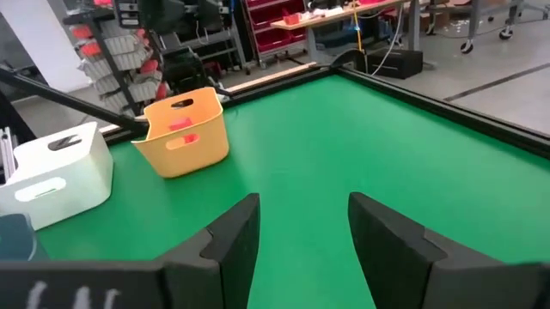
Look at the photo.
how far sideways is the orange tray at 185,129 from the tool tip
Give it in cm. 13.8 to the left
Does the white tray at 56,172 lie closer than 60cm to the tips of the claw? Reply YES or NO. YES
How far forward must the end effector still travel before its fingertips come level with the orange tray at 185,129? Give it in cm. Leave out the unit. 28.2
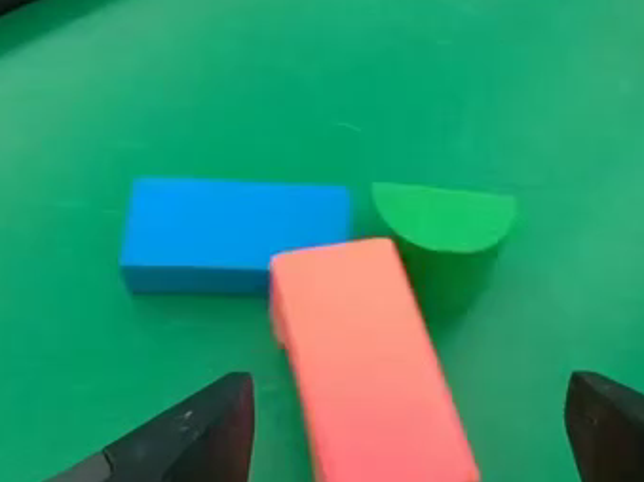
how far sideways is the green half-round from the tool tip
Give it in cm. 1.3 to the right
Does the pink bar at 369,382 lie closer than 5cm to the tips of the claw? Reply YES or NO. YES
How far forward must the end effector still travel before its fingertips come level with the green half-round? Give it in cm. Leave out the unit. 5.6
